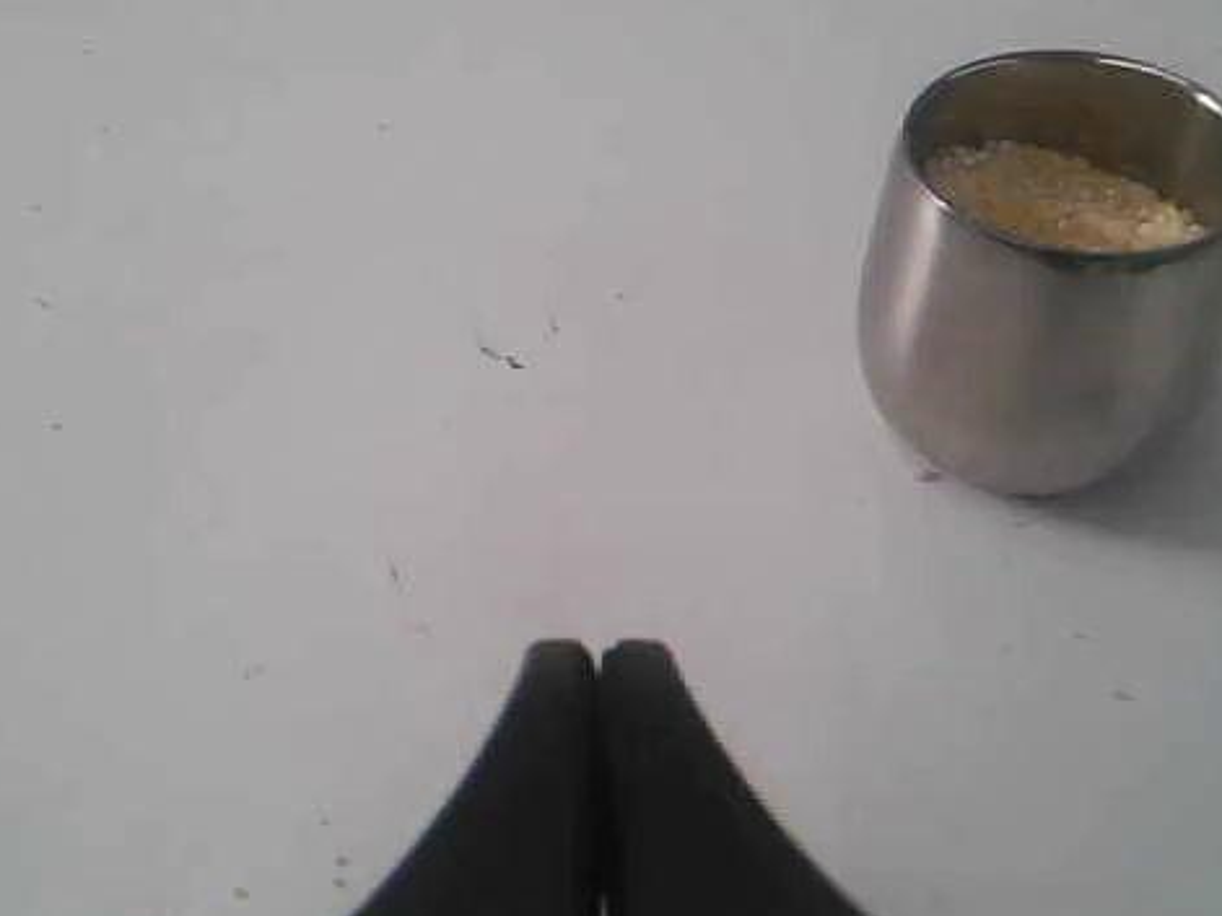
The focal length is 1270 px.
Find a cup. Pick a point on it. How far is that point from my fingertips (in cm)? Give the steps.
Where the fingertips would meet: pixel (594, 734), depth ≈ 12.0 cm
Cup: pixel (1057, 273), depth ≈ 22.2 cm
Forward = object depth - fingertip depth = 22.2 - 12.0 = 10.2 cm
Right of the fingertips ≈ 8.1 cm
Down from the fingertips ≈ -5.3 cm
Total distance = √(forward² + right² + down²) = √(10.2² + 8.1² + (-5.3)²) = 14.1 cm
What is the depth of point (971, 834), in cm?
22.7
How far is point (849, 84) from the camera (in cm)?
39.0
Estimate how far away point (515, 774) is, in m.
0.09
